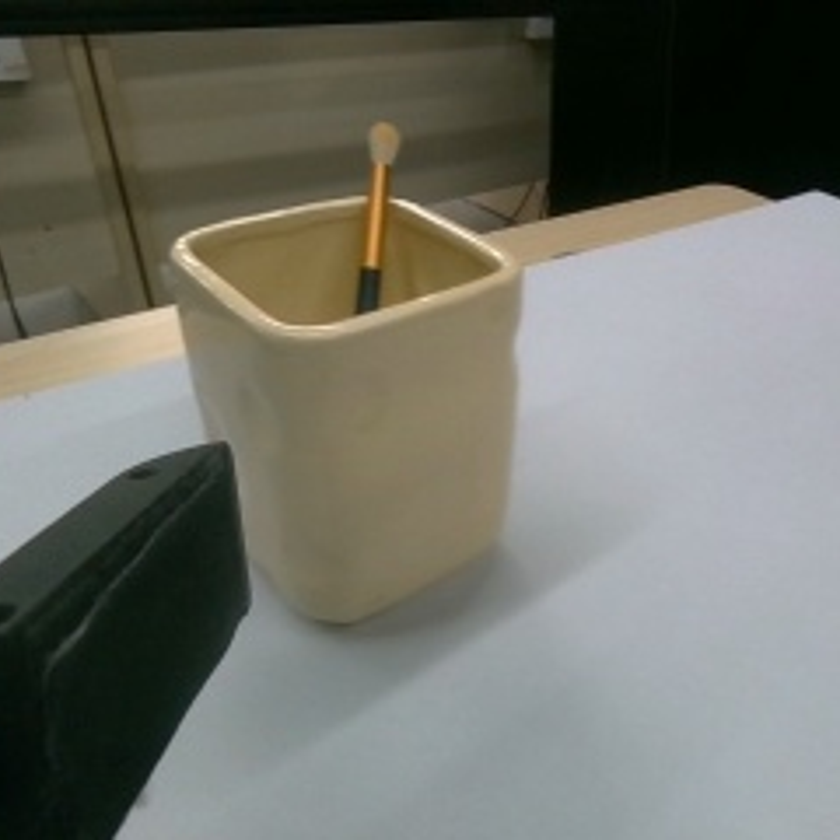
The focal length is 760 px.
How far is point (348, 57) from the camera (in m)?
1.442
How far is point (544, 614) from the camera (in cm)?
25.5
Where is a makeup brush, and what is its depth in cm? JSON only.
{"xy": [383, 131], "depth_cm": 25.0}
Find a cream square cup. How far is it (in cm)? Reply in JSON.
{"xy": [358, 404], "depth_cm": 19.3}
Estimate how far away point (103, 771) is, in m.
0.061
